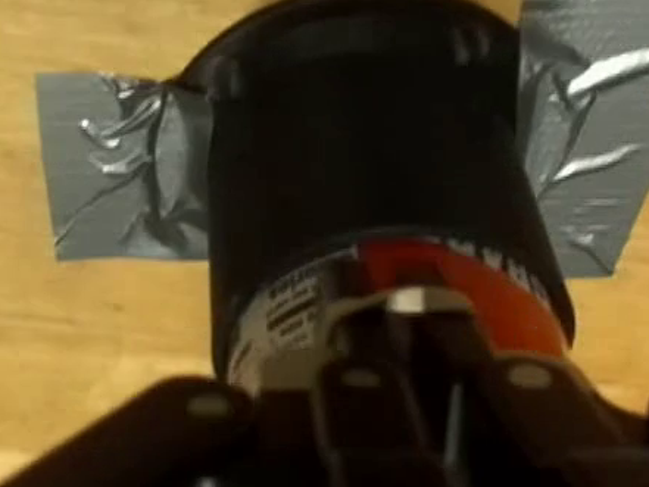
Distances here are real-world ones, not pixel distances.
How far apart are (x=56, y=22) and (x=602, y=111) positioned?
13.9 cm

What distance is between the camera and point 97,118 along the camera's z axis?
27.1 cm

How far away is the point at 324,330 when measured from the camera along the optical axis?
0.497 ft

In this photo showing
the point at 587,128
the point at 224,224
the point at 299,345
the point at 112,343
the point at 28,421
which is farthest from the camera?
the point at 28,421

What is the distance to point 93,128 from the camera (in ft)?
0.898

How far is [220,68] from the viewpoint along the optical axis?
257 mm

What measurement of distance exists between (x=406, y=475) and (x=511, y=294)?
4.45 inches

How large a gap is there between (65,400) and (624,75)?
210 mm

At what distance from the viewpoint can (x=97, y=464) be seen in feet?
0.352

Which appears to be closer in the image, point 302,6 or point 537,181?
point 302,6

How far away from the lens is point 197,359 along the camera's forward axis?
13.98 inches

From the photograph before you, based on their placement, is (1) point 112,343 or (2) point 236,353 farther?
(1) point 112,343

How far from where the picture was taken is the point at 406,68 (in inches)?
9.68

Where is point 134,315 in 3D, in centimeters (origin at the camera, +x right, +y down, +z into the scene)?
(-6.0, 2.3, 33.5)

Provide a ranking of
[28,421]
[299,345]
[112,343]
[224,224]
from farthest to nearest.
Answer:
[28,421], [112,343], [224,224], [299,345]

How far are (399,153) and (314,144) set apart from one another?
0.71 inches

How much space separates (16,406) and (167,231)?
0.107 metres

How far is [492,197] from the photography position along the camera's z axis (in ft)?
0.753

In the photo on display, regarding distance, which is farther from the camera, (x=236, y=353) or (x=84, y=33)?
(x=84, y=33)

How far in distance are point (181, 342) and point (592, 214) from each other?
5.17 inches

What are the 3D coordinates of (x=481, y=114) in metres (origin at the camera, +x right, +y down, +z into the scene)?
(0.035, -0.030, 0.250)

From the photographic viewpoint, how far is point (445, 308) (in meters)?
0.154

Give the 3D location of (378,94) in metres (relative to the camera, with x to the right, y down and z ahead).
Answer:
(0.012, -0.033, 0.239)
